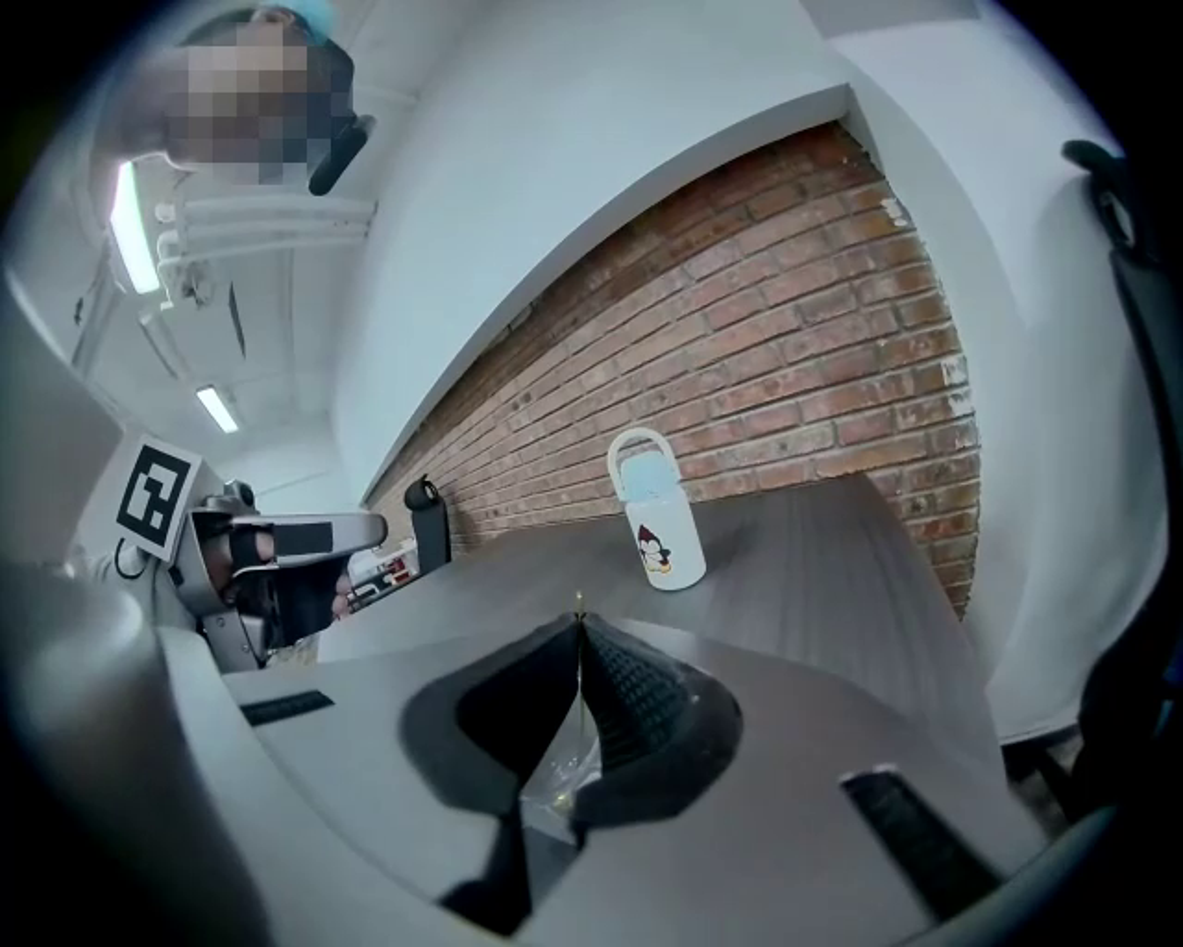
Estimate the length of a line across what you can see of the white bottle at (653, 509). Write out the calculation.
True size ≈ 7.8 cm
Edges: (628, 518), (686, 498)
Size in pixels = √((686 - 628)² + (518 - 498)²) = 61 px
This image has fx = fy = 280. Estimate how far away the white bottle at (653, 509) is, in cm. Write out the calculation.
Distance from the camera = focal length × true size / size in pixels = 280 × 7.8 / 61 = 35.8 cm
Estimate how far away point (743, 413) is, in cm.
53.4
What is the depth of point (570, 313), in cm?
70.8
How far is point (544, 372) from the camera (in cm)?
82.3
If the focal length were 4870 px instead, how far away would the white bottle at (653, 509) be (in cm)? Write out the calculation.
Distance from the camera = focal length × true size / size in pixels = 4870 × 7.8 / 61 = 622.7 cm
